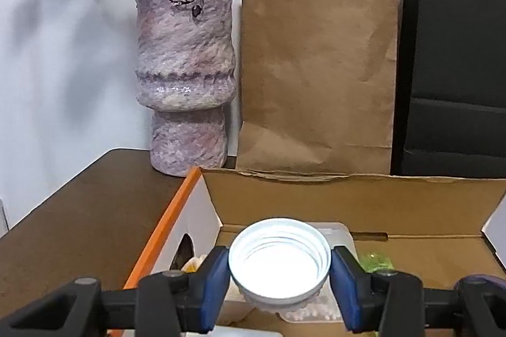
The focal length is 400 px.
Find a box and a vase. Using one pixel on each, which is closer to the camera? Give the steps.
Box: at (441, 229), depth ≈ 40.0 cm
Vase: at (186, 56), depth ≈ 45.9 cm
Compare the depths: 40.0 < 45.9
Closer to the camera: box
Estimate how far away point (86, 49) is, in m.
0.60
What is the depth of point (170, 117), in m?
0.50
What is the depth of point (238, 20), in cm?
54.9
